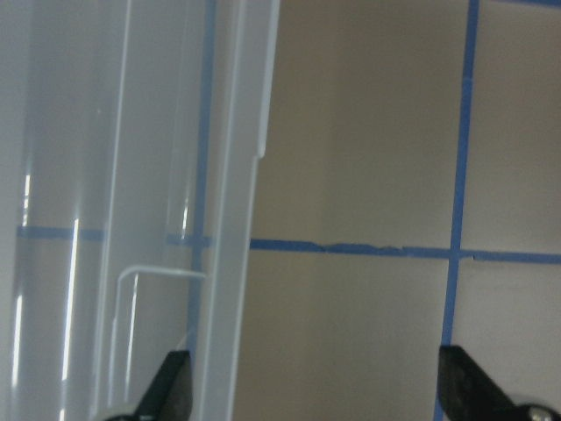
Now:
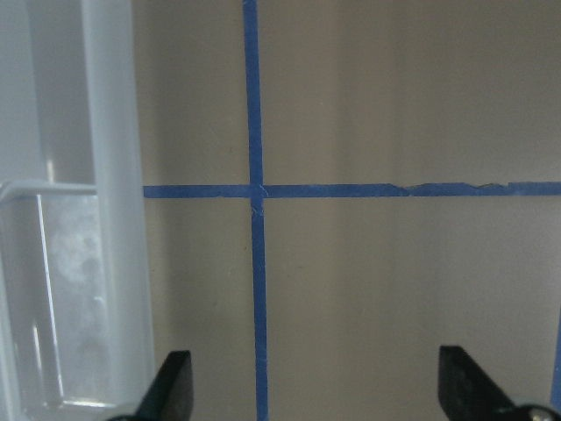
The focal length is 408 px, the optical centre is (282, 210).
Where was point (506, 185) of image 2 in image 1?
[400, 248]
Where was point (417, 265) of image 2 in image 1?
[330, 310]
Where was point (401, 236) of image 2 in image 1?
[318, 285]
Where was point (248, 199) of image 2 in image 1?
[189, 247]
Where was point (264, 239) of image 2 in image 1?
[201, 283]
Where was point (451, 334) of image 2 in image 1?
[355, 371]
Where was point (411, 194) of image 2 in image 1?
[327, 251]
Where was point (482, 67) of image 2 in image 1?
[384, 155]
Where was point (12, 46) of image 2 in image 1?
out of view
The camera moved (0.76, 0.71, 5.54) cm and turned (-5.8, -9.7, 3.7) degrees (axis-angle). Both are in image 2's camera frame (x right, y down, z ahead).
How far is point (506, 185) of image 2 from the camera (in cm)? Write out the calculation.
Match in image 1: (400, 248)
Lens distortion: small
Without the rotation = (400, 248) rotated by (5.8, 9.7, -3.7) degrees = (480, 197)
Shift in x = 480 - 506 = -26 px
Pixels from centre = 480 - 282 = 198 px
Depth = (focal length × move right - pixels from centre × move ahead) / shift = (408 × 0.76 - 198 × 5.54) / (-26) = (310.08 - 1096.92) / (-26) = -786.84 / (-26) = 30.3 cm
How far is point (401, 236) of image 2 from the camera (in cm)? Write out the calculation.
Match in image 1: (318, 285)
Lens distortion: small
Without the rotation = (318, 285) rotated by (5.8, 9.7, -3.7) degrees = (392, 240)
Shift in x = 392 - 401 = -9 px, too small to triangulate
Depth ≈ 31.3 cm
